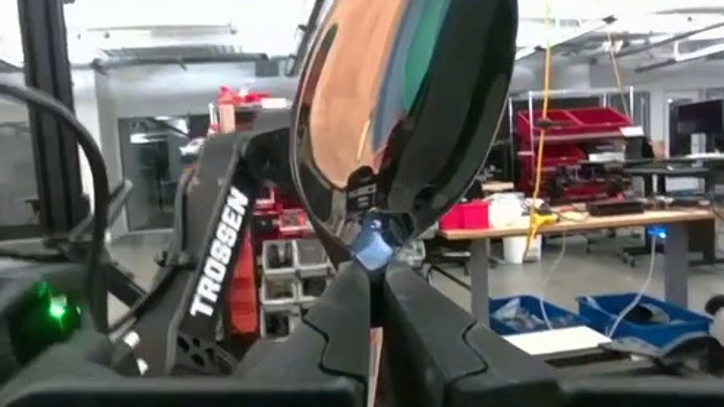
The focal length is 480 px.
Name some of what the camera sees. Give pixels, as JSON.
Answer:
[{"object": "metal spoon", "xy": [402, 81]}]

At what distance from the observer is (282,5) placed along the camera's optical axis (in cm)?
406.5

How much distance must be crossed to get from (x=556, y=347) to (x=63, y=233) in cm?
66.9

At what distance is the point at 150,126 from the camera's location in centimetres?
475.3

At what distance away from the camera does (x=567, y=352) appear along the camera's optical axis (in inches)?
27.21

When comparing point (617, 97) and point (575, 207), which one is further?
point (617, 97)

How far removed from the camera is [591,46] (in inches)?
193.13

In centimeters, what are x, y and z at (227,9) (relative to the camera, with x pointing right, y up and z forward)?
(-118.0, 170.3, 403.0)

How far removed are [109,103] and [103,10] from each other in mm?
1071

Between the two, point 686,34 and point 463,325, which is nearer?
point 463,325

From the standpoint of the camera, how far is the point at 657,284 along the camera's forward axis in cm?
329.3

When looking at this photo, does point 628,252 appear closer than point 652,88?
Yes

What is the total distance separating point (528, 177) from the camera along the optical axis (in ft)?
13.771

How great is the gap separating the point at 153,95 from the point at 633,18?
4.832 m

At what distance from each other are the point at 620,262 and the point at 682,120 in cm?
141.5

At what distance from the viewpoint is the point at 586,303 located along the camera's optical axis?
2871mm

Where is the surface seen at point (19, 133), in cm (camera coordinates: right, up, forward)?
(-368.5, 75.0, 475.0)

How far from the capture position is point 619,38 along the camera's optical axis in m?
4.884
